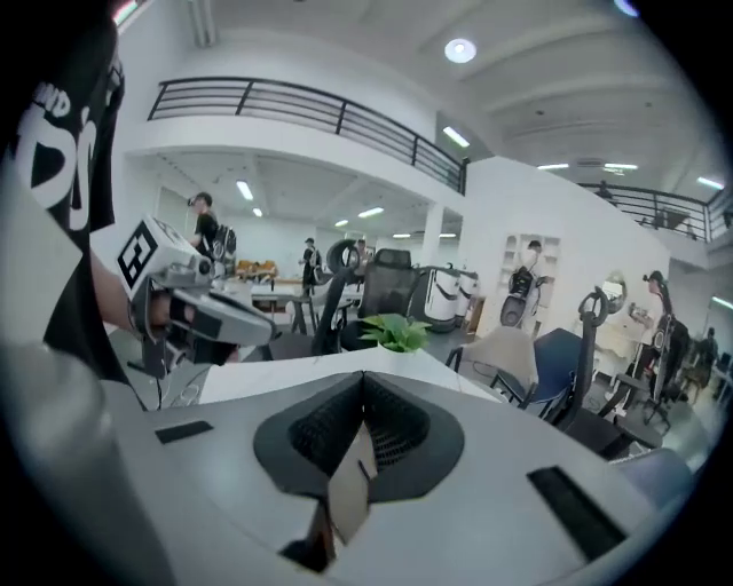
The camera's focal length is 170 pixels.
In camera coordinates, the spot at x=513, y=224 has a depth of 2.47 m.
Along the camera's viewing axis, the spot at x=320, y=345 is 0.80 m out.
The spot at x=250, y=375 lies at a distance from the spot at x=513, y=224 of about 3.90 m.
